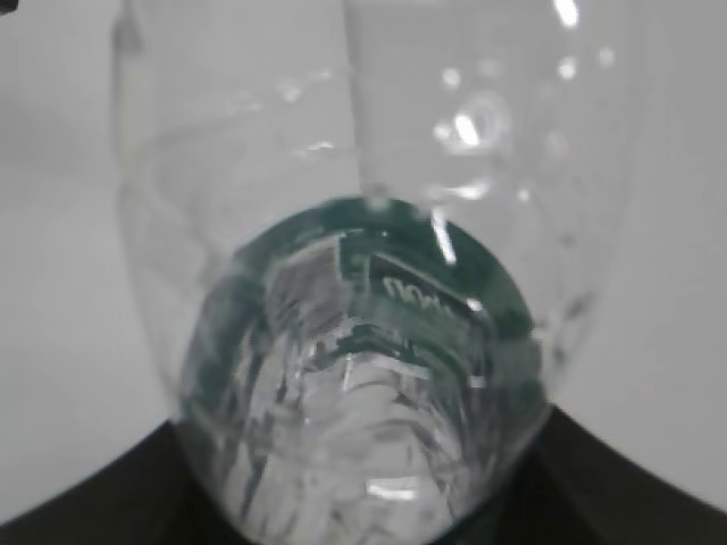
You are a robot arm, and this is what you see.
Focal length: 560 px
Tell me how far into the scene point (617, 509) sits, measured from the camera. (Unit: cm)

From the lens, point (617, 509) is about 6.5 centimeters away.

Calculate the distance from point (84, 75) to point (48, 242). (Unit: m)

The Euclidean distance from point (84, 75) to point (48, 242) measures 0.123 meters.

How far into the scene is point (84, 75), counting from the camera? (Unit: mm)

Measured from the camera, point (84, 75) is 385 millimeters away.

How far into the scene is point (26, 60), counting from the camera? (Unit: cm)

Measured from the camera, point (26, 60) is 35.1 centimeters away.

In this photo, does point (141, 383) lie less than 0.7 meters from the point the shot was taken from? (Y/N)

Y

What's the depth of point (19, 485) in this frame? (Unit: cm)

Looking through the camera, point (19, 485) is about 30.0 centimeters away.

